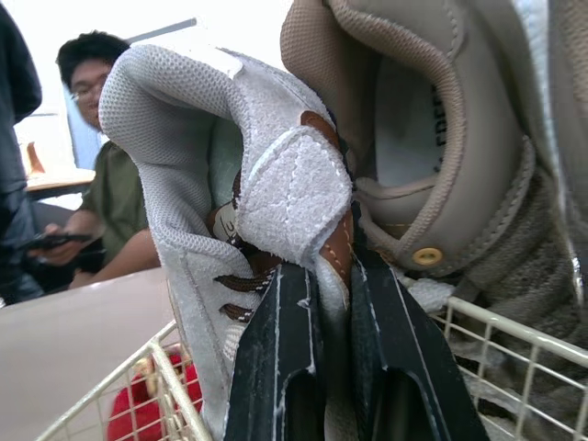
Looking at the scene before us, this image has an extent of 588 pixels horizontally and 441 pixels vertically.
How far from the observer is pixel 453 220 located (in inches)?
3.87

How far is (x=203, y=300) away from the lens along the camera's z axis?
0.105 meters

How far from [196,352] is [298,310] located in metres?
0.058

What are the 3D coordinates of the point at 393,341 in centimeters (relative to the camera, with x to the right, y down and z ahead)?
(1.7, 2.0, 6.1)

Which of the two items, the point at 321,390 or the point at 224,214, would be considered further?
the point at 224,214

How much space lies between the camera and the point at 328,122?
0.091 metres

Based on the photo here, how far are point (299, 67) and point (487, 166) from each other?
0.066 metres

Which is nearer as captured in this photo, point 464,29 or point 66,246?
point 464,29

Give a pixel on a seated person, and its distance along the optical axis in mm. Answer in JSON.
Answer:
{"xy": [101, 184], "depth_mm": 964}

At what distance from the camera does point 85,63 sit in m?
0.890

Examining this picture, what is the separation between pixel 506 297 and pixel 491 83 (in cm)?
6.8

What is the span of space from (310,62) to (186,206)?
0.061 meters

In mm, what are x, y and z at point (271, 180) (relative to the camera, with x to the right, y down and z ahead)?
(-5, -9, 79)

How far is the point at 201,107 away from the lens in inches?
3.66

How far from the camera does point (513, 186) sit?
0.098m

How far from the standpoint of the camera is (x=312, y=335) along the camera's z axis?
0.062 metres

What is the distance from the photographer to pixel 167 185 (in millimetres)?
110

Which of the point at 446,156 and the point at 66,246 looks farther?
the point at 66,246
